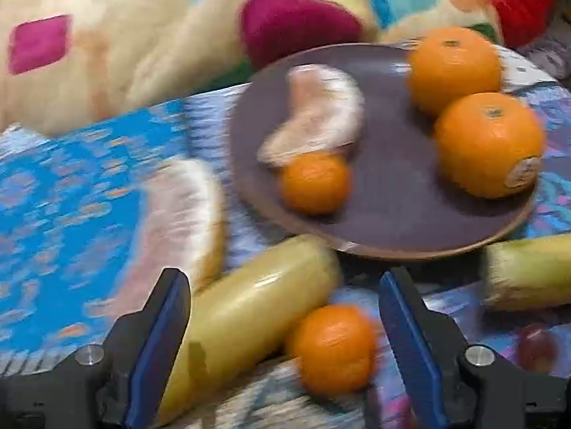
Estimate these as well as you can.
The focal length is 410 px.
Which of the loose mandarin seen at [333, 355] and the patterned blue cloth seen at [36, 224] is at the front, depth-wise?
I'd say the loose mandarin.
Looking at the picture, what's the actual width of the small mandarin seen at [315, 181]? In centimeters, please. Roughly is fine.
3 cm
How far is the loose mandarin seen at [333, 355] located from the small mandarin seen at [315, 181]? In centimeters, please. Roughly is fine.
It's about 8 cm.
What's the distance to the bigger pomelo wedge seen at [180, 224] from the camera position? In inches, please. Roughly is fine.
It's about 7 in away.
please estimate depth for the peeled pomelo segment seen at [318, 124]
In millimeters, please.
It's about 227 mm away.
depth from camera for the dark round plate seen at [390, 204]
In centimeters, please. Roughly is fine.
It's about 21 cm away.
